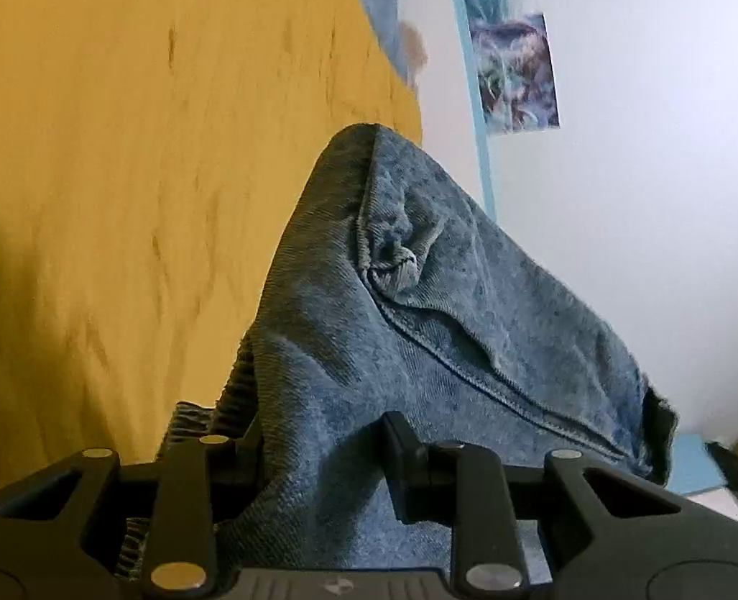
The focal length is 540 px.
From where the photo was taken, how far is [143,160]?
32.9 centimetres

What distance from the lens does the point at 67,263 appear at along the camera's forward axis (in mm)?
247

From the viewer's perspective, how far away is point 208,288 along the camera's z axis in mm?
415

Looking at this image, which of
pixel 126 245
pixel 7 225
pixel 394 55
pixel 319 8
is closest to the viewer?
pixel 7 225

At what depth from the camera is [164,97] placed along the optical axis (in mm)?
355

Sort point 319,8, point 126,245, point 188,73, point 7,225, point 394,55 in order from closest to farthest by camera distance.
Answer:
point 7,225 → point 126,245 → point 188,73 → point 319,8 → point 394,55

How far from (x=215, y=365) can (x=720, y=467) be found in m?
2.474

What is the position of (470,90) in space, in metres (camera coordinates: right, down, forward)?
(0.361, -0.732, 1.769)

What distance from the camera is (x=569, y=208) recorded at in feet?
6.464

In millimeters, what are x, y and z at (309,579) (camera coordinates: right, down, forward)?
(-7, 35, 62)

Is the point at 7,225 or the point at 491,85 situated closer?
the point at 7,225

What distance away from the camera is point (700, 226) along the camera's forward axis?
194.2 centimetres

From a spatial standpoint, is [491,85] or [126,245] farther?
[491,85]

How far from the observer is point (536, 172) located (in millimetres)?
1923

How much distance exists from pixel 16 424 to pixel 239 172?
0.353 m

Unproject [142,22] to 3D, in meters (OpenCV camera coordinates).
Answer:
(-0.157, -0.195, 0.318)

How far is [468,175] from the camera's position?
188.8 cm

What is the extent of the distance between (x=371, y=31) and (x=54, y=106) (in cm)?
108.0

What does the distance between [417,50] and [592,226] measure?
3.164ft

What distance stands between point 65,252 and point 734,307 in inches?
101.91

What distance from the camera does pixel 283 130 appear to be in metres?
0.642

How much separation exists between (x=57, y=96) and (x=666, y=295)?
2344 millimetres

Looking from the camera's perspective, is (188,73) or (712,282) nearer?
(188,73)
